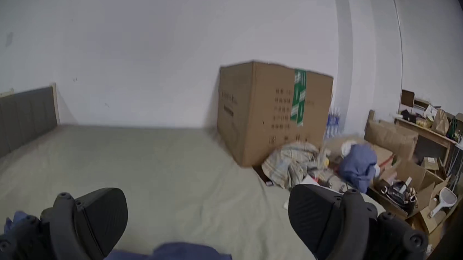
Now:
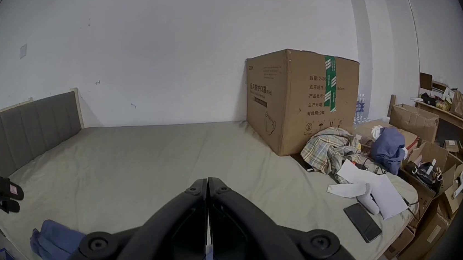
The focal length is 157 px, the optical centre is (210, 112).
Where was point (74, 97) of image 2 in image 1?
[52, 92]
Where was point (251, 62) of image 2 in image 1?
[224, 70]
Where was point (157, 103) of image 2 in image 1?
[130, 104]
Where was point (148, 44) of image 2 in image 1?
[126, 46]
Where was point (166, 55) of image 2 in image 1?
[142, 58]
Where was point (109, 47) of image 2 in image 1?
[89, 45]
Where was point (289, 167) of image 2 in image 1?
[248, 179]
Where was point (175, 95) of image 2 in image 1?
[148, 98]
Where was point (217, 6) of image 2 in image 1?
[197, 13]
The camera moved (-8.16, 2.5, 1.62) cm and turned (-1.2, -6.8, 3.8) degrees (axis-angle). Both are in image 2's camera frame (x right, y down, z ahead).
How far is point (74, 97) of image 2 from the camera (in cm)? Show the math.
Same point in image 1: (52, 92)
Lens distortion: too large to triangulate
Estimated depth ≈ 105.9 cm
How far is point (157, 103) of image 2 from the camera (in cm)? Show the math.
Same point in image 1: (130, 104)
Lens distortion: too large to triangulate
Estimated depth ≈ 119.7 cm
